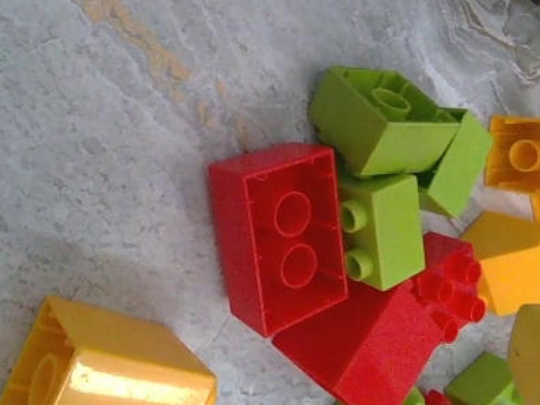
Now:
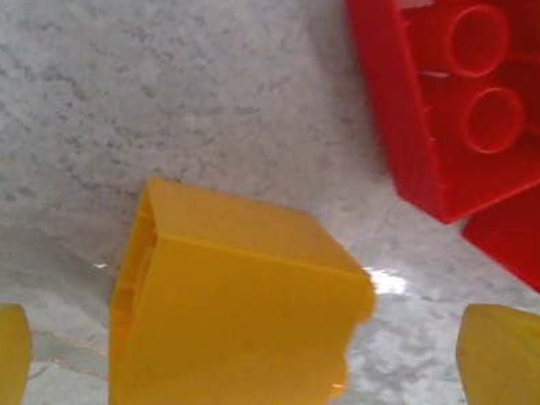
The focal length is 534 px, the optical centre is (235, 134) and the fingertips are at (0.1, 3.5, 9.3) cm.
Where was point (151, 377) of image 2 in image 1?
out of view
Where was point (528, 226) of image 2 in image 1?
[316, 337]
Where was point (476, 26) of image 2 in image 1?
[292, 205]
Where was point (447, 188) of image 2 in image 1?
[267, 312]
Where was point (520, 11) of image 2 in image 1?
[318, 197]
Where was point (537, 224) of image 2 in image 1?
[322, 337]
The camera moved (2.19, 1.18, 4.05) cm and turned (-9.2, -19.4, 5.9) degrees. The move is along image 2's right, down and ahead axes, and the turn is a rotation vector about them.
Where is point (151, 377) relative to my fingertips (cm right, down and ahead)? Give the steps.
Same point in image 1: out of view, so can't triangulate
Depth by eye: about 8.5 cm
Right of the camera = (x - centre x) * depth / focal length = (151 - 235) * 8.5 / 534 = -1.3 cm
Down from the camera = (y - centre y) * depth / focal length = (377 - 134) * 8.5 / 534 = 3.9 cm
Offset = (right, down, depth) - fingertips = (-1.3, 3.9, 8.5) - (0.1, 3.5, 9.3) = (-1.4, 0.4, -0.8) cm
Is that point where the fingertips would close? yes
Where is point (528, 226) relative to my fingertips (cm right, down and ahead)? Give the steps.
Same point in image 1: (316, 337)
Lens distortion: small
Corrected for the turn = (316, 337) rotated by (9.2, 19.4, -5.9) degrees = (529, 242)
Shift in y = 242 - 226 = 16 px
Pixels from centre = 242 - 134 = 108 px
Depth = (focal length * move down - pixels from centre * move ahead) / shift = (534 * 1.18 - 108 * 4.05) / 16 = (630.12 - 437.4) / 16 = 192.72 / 16 = 12.0 cm
Right of the camera = (x - centre x) * depth / focal length = (528 - 235) * 12.0 / 534 = 6.6 cm
Down from the camera = (y - centre y) * depth / focal length = (226 - 134) * 12.0 / 534 = 2.1 cm
Offset = (right, down, depth) - fingertips = (6.6, 2.1, 12.0) - (0.1, 3.5, 9.3) = (6.5, -1.4, 2.7) cm
Is that point where the fingertips would close? no
